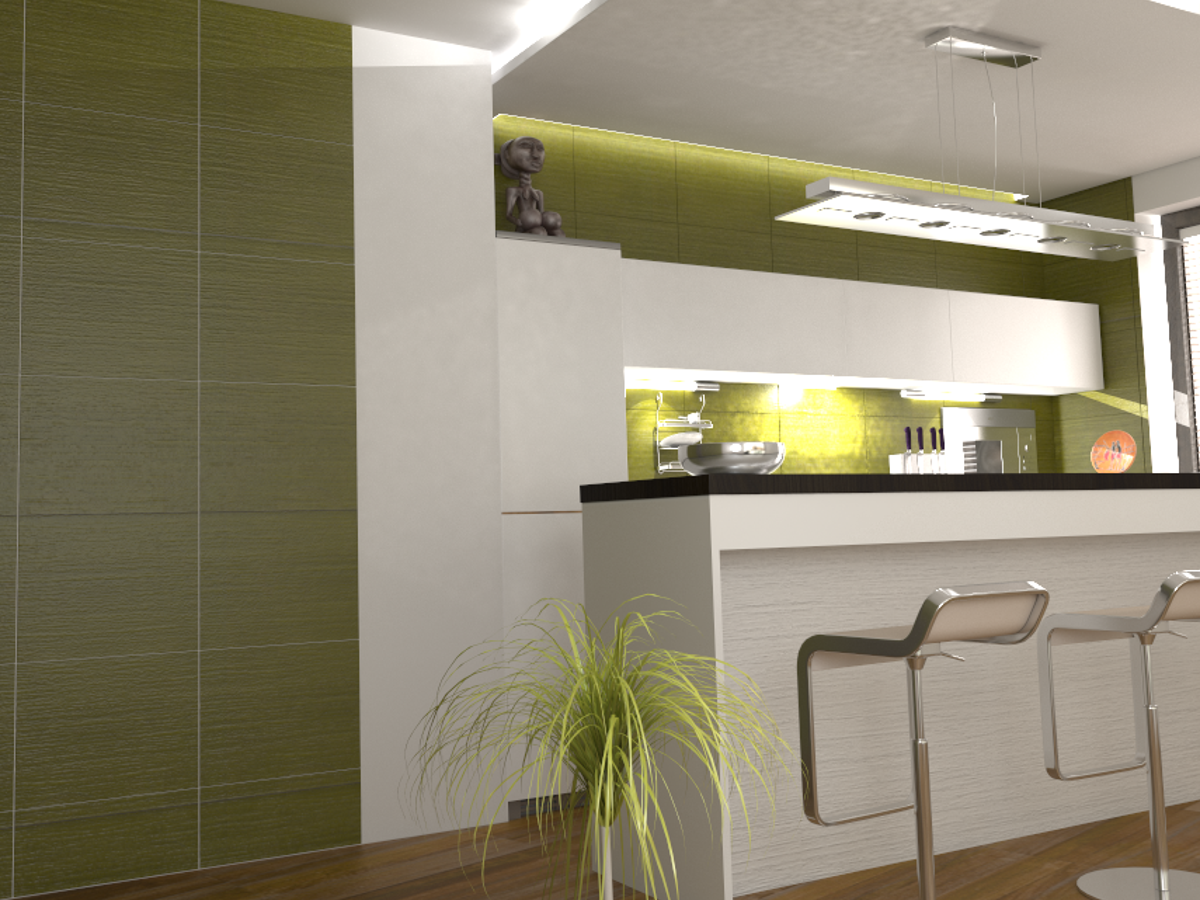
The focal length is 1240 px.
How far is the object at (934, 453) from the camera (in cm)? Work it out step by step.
Edge pixels: (932, 427), (935, 474)
Physical size: about 22.3 cm
Size in pixels = sqrt((935 - 932)^2 + (474 - 427)^2) = 47 px
Depth = focal length * physical size / size in pixels = 1240 * 22.3 / 47 = 588.3 cm
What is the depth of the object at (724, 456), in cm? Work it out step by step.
Edge pixels: (678, 458), (784, 456)
Physical size: about 31.2 cm
Size in pixels = sqrt((784 - 678)^2 + (458 - 456)^2) = 106 px
Depth = focal length * physical size / size in pixels = 1240 * 31.2 / 106 = 365.0 cm
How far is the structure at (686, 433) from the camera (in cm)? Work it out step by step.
Edge pixels: (659, 391), (659, 475)
Physical size: about 35.9 cm
Size in pixels = 475 - 391 = 84 px
Depth = focal length * physical size / size in pixels = 1240 * 35.9 / 84 = 530.0 cm
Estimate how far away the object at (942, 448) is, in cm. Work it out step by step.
Edge pixels: (941, 428), (943, 474)
Physical size: about 22.1 cm
Size in pixels = sqrt((943 - 941)^2 + (474 - 428)^2) = 46 px
Depth = focal length * physical size / size in pixels = 1240 * 22.1 / 46 = 595.7 cm
